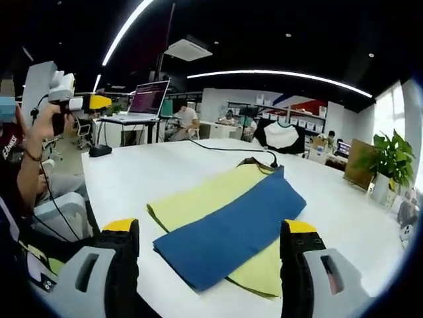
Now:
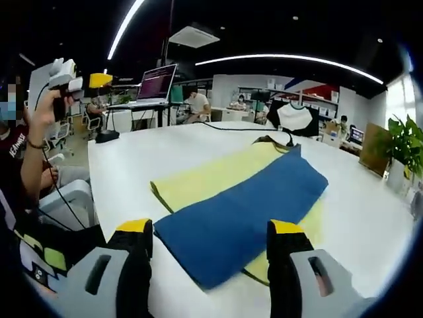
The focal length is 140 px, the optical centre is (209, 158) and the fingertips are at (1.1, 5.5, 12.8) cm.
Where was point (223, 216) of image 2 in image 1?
[212, 235]
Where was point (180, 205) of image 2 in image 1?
[175, 225]
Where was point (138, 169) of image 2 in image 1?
[132, 188]
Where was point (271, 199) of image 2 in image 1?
[253, 220]
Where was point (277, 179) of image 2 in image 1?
[259, 201]
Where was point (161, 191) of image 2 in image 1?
[157, 212]
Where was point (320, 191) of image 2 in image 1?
[298, 212]
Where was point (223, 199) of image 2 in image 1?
[211, 220]
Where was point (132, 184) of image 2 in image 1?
[129, 204]
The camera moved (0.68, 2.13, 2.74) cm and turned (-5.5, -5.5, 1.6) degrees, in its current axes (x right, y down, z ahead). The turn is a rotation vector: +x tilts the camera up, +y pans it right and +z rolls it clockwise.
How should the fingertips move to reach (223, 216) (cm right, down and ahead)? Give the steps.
Same point in image 1: (212, 235)
Lens distortion: too large to triangulate
Depth by eye ≈ 14.8 cm
Right of the camera ≈ 1.6 cm
Down from the camera ≈ 6.5 cm
Offset = (right, down, depth) − fingertips = (1.6, 6.5, 14.8) − (1.1, 5.5, 12.8) = (0.5, 1.0, 2.0) cm
Between the fingers? no
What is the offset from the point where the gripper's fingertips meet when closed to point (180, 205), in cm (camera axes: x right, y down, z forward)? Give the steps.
Same point in image 1: (175, 225)
Lens distortion: too large to triangulate
Depth by eye ≈ 16.2 cm
Right of the camera ≈ -3.6 cm
Down from the camera ≈ 5.7 cm
Offset = (right, down, depth) − fingertips = (-3.6, 5.7, 16.2) − (1.1, 5.5, 12.8) = (-4.7, 0.2, 3.4) cm
Between the fingers? no
